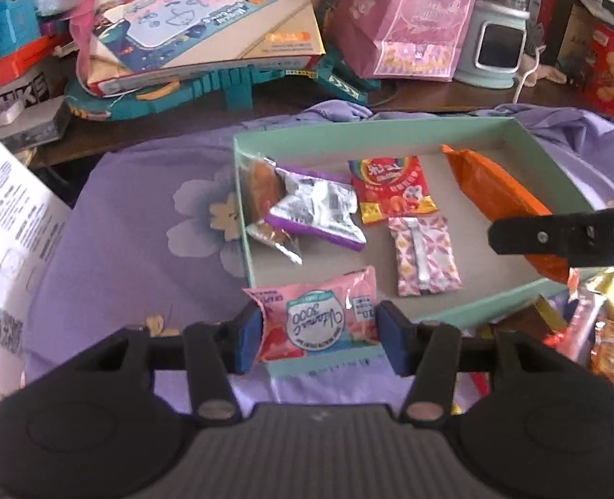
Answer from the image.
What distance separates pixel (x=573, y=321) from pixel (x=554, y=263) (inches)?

7.6 inches

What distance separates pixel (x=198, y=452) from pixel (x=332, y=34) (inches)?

24.2 inches

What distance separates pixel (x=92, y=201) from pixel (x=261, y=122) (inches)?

9.6 inches

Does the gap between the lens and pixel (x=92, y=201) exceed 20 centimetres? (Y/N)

Y

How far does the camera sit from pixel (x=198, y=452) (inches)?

2.0 inches

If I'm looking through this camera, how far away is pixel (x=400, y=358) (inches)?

4.1 inches

